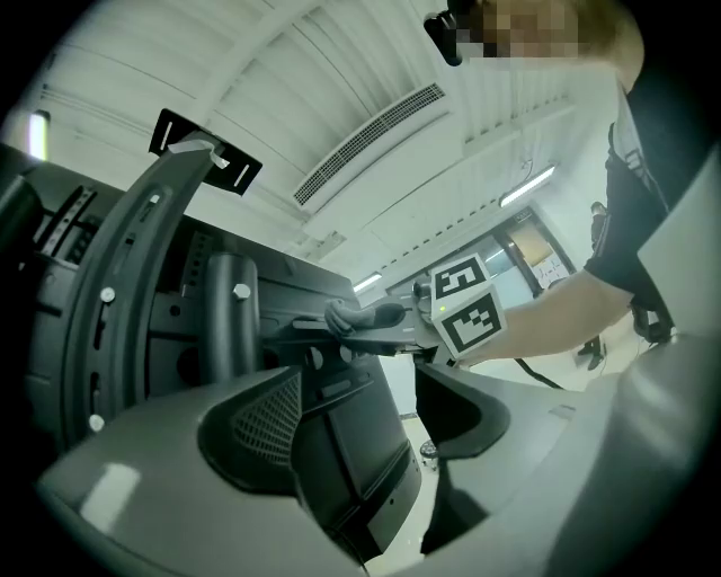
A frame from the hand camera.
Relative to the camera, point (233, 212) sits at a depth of one hundred thirty-five centimetres.
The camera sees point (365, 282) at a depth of two hundred seventy-six centimetres.
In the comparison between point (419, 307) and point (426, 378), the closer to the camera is point (426, 378).
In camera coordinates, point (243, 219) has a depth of one hundred forty-six centimetres.
